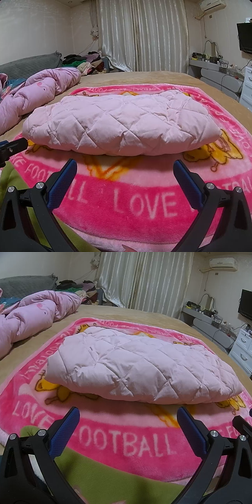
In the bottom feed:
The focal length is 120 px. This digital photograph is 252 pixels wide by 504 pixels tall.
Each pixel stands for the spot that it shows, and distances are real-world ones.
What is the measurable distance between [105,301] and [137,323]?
6.495 ft

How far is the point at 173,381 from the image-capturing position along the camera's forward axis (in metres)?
0.240

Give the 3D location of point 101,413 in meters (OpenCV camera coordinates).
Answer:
(-0.052, 0.077, 0.247)

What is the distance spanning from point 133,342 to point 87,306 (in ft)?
5.145

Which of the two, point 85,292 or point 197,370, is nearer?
point 197,370

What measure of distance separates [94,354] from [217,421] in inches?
15.16

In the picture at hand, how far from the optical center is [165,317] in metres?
1.447

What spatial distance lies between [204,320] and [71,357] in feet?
8.307

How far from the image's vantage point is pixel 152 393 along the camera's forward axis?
0.783 feet

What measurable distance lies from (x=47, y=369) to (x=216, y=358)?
54.4 centimetres

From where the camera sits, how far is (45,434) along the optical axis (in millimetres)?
63

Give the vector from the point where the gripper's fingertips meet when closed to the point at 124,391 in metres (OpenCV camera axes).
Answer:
(-0.004, -0.006, 0.099)

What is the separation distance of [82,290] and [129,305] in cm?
120.5

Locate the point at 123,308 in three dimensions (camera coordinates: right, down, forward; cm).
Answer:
(-4.3, -98.8, 150.0)

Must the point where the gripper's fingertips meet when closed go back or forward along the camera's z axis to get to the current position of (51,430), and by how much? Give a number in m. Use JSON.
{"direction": "back", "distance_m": 0.061}

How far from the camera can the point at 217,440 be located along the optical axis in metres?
0.055

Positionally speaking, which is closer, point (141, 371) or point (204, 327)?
point (141, 371)

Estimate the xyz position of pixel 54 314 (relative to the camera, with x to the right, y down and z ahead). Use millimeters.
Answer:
(-558, -489, 711)

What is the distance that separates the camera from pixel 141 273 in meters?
1.871

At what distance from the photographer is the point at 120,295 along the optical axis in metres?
2.208

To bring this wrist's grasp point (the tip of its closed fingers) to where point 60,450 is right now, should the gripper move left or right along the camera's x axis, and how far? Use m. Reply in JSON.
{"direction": "left", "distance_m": 0.050}

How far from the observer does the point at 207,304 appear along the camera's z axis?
2155 mm

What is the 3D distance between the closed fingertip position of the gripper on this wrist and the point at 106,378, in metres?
0.101

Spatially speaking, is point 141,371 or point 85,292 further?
point 85,292

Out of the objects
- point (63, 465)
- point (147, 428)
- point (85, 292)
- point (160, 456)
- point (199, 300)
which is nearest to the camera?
point (63, 465)

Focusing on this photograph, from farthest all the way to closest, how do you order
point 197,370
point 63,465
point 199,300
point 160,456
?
point 199,300, point 197,370, point 160,456, point 63,465

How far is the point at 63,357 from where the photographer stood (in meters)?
0.215
